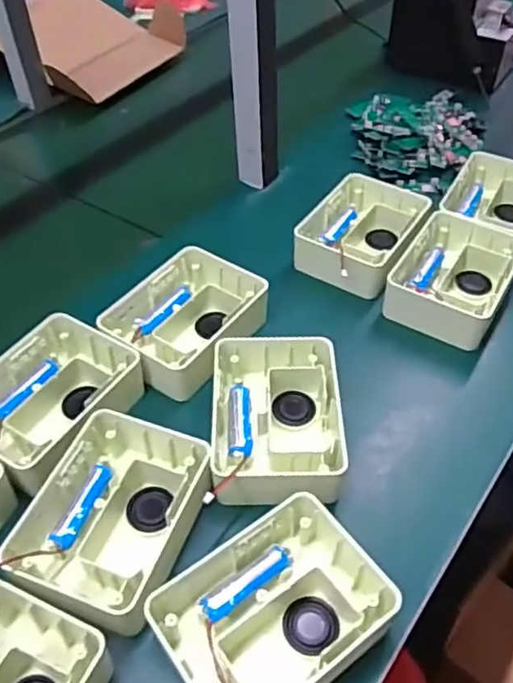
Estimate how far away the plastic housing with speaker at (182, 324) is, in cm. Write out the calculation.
Edges: (149, 385), (259, 275)
True span ≈ 15.1 cm
Apparent span = √((259 - 149)² + (385 - 275)²) = 156 px
Focal length ≈ 630 px
Distance = focal length × true span / apparent span = 630 × 15.1 / 156 = 61.0 cm
